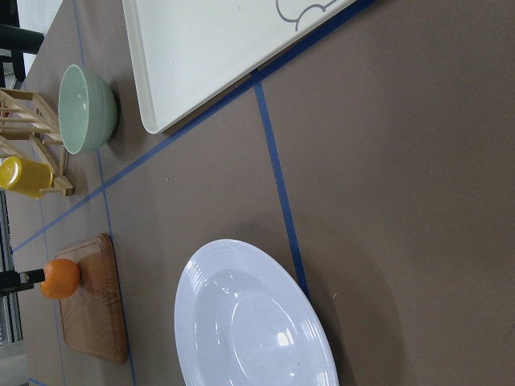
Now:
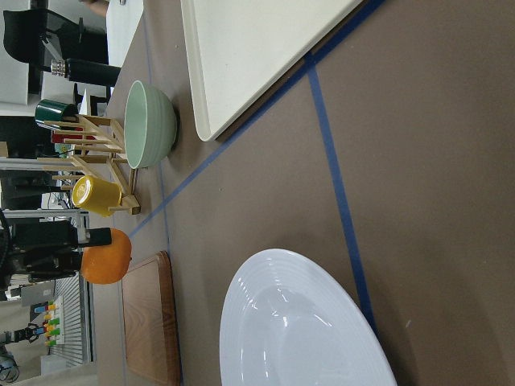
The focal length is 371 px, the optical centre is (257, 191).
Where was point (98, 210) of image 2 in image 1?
[27, 191]
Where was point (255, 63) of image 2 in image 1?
[203, 67]
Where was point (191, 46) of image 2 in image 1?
[134, 36]
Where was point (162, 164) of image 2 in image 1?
[101, 149]
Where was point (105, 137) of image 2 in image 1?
[30, 114]
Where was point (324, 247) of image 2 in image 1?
[268, 236]
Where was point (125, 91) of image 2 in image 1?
[52, 67]
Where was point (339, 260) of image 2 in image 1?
[281, 246]
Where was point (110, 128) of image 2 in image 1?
[32, 102]
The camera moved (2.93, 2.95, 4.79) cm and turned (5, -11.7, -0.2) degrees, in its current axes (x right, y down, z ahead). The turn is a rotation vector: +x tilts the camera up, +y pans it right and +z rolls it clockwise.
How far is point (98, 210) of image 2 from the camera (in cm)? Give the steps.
Match in image 1: (27, 191)
Lens distortion: small
Without the rotation = (27, 191) rotated by (-5, 11.7, 0.2) degrees = (121, 221)
Parallax in x = 121 - 98 = 23 px
Pixels from centre = 121 - 257 = -136 px
Depth = (focal length × move right - pixels from centre × move ahead) / parallax = (371 × 2.93 - (-136) × 4.79) / 23 = (1087.03 - (-651.44)) / 23 = 1738.47 / 23 = 75.6 cm
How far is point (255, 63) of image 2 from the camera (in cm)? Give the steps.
Match in image 1: (203, 67)
Lens distortion: small
Without the rotation = (203, 67) rotated by (-5, 11.7, 0.2) degrees = (280, 103)
Parallax in y = 103 - 63 = 40 px
Pixels from centre = 103 - 191 = -88 px
Depth = (focal length × move down - pixels from centre × move ahead) / parallax = (371 × 2.95 - (-88) × 4.79) / 40 = (1094.45 - (-421.52)) / 40 = 1515.97 / 40 = 37.9 cm
